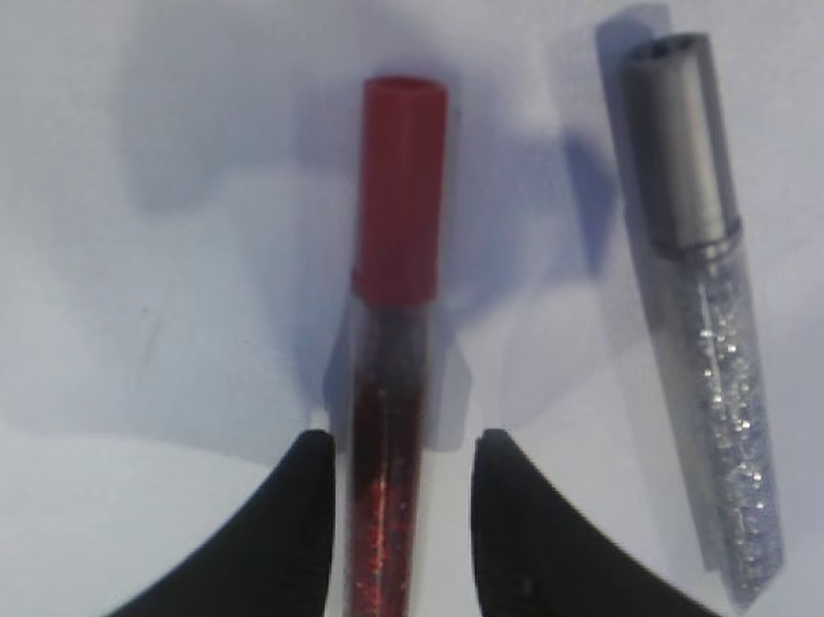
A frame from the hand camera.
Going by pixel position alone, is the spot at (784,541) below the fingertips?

Yes.

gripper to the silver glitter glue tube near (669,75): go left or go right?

Right.

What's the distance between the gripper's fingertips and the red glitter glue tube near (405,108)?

Around 6.5 cm.

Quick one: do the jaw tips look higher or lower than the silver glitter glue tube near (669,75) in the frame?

Lower.

